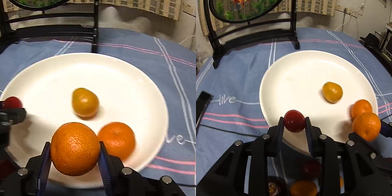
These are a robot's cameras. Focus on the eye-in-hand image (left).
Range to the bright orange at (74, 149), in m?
0.085 m

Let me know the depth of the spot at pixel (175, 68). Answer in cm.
32.2 cm

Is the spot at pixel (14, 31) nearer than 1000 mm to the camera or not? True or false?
True

